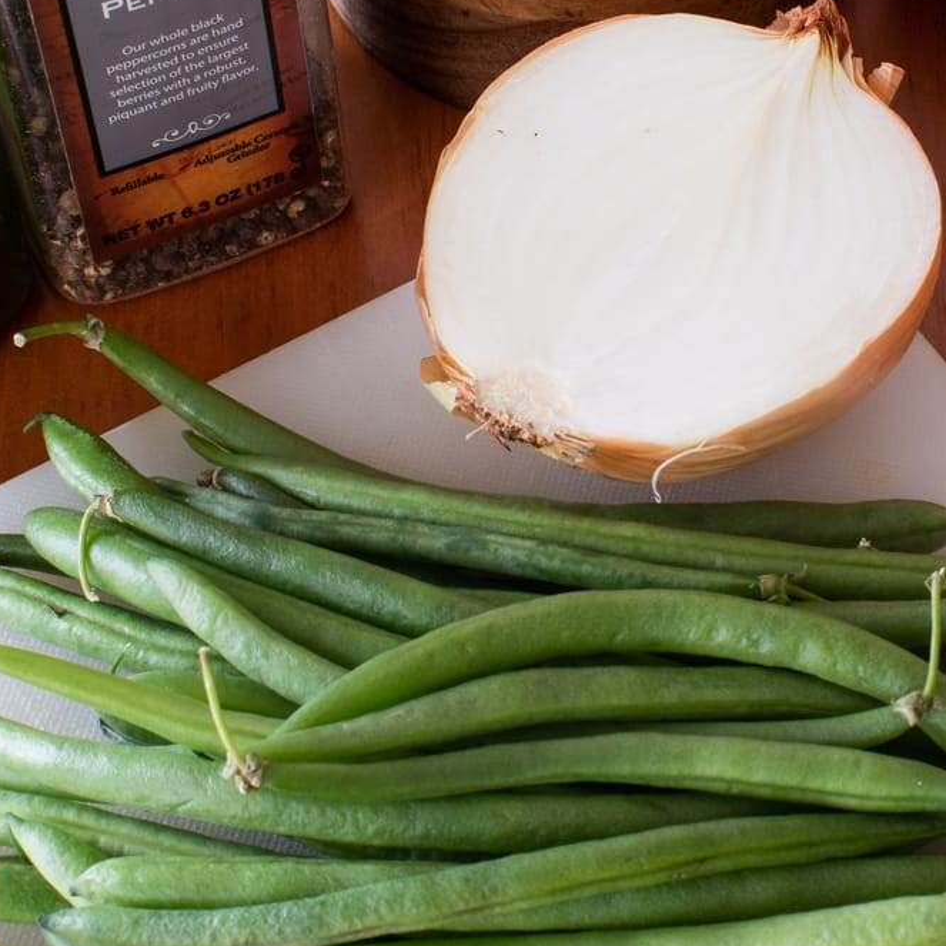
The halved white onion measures 9.2 cm across.
